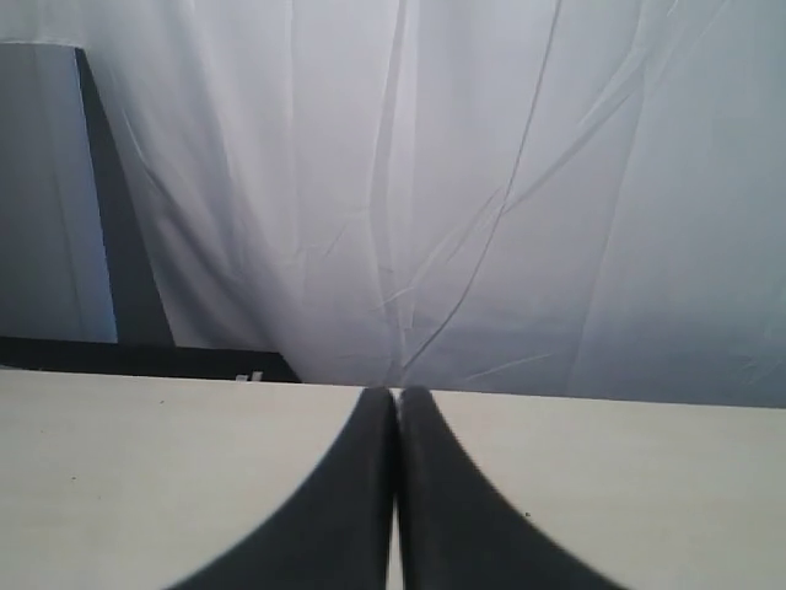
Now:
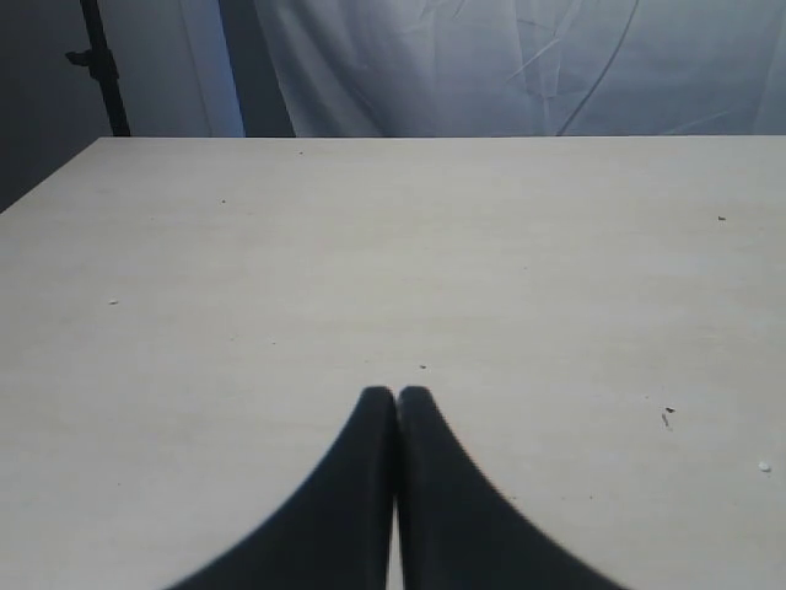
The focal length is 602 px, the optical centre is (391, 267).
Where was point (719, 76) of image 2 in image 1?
[544, 326]
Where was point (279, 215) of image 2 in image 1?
[130, 500]
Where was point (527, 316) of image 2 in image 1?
out of view
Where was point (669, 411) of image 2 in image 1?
out of view
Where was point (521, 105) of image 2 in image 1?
[381, 332]
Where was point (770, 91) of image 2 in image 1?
[585, 340]
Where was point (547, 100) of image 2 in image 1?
[403, 331]
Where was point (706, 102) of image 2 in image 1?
[535, 344]
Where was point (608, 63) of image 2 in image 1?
[455, 308]
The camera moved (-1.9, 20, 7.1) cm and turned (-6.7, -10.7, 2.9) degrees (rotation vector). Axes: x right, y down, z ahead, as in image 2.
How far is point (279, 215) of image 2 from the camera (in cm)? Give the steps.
Same point in image 1: (130, 500)
Lens distortion: small
With the camera's turn undone = (130, 500) rotated by (6.7, 10.7, -2.9) degrees = (271, 420)
Parallax in y = 420 - 215 = 205 px
Pixels from centre = 420 - 267 = 153 px
Depth = (focal length * move down - pixels from centre * move ahead) / parallax = (602 * 20 - 153 * 7.1) / 205 = (12040 - 1086.3) / 205 = 10953.7 / 205 = 53.4 cm
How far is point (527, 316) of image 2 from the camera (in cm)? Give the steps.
Same point in image 1: out of view, so can't triangulate
Estimated depth ≈ 40.8 cm
